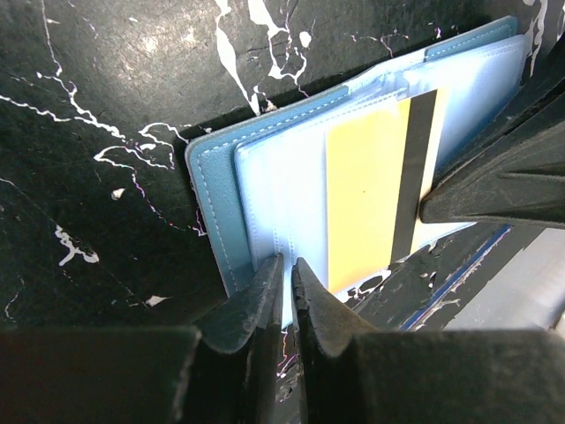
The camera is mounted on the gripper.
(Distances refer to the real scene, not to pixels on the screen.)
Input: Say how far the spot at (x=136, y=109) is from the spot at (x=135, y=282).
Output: Estimated: 0.055 meters.
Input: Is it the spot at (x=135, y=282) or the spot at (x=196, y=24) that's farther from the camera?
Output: The spot at (x=135, y=282), it's more distant.
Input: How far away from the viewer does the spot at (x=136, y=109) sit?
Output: Estimated at 0.099 meters.
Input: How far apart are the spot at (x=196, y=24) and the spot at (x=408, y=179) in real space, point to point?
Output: About 0.102 meters.
